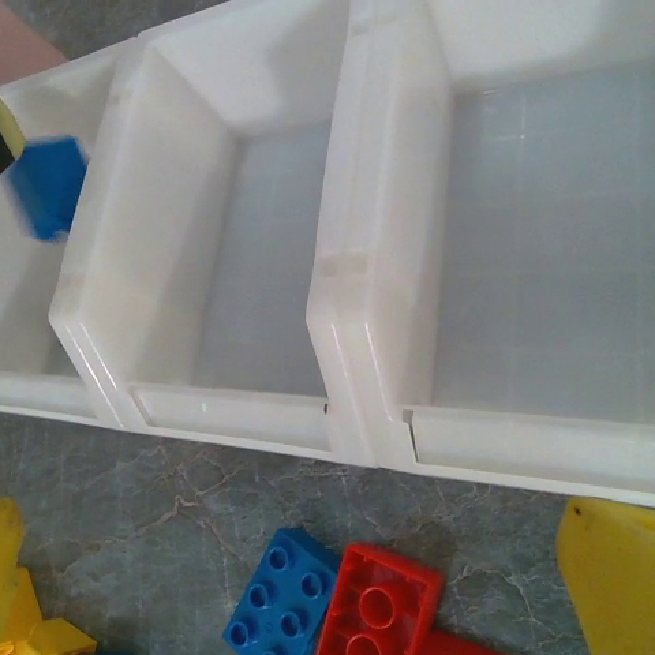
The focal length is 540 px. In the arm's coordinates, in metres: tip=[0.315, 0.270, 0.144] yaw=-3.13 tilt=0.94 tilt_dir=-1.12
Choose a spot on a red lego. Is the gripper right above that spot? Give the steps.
Red lego: at (385, 599)
Spot straight below the gripper: (462, 523)
Error right in the picture: about -0.024 m
Error up in the picture: about -0.025 m
Picture right, in the arm's axes = (cos(yaw), sin(yaw)) = (cos(-3.13), sin(-3.13)) = (-1.000, -0.012)
Picture up, in the arm's axes = (-sin(yaw), cos(yaw)) = (0.012, -1.000)
Move = error right * picture right + error up * picture up = -0.024 * (-1.000, -0.012) + (-0.025) * (0.012, -1.000) = (0.024, 0.025) m
Goal = tip + move = (0.315, 0.270) + (0.024, 0.025) = (0.339, 0.295) m
Distance to move = sqrt(0.024^2 + 0.025^2) = 0.035 m
Lined up (within 0.02 m)? 0.035 >= 0.02, so no
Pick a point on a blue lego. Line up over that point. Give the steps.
Blue lego: at (279, 614)
Spot straight below the gripper: (462, 523)
Error right in the picture: about -0.065 m
Error up in the picture: about -0.032 m
Picture right, in the arm's axes = (cos(yaw), sin(yaw)) = (cos(-3.13), sin(-3.13)) = (-1.000, -0.012)
Picture up, in the arm's axes = (-sin(yaw), cos(yaw)) = (0.012, -1.000)
Move = error right * picture right + error up * picture up = -0.065 * (-1.000, -0.012) + (-0.032) * (0.012, -1.000) = (0.065, 0.033) m
Goal = tip + move = (0.315, 0.270) + (0.065, 0.033) = (0.380, 0.303) m
Distance to move = sqrt(0.065^2 + 0.033^2) = 0.073 m
Lined up already (within 0.02 m)? 0.073 >= 0.02, so no
